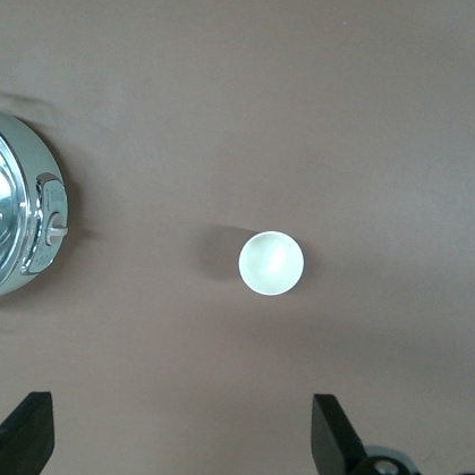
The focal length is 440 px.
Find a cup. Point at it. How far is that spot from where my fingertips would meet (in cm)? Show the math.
Where the fingertips would meet: pixel (182, 418), depth ≈ 16.4 cm
Cup: pixel (270, 259), depth ≈ 53.7 cm
Forward = object depth − fingertip depth = 53.7 − 16.4 = 37.3 cm
Right of the fingertips ≈ 8.4 cm
Down from the fingertips ≈ -5.4 cm
Distance = √(forward² + right² + down²) = √(37.3² + 8.4² + (-5.4)²) = 38.6 cm
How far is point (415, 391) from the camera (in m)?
0.636
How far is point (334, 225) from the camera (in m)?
0.603
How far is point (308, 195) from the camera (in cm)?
59.8
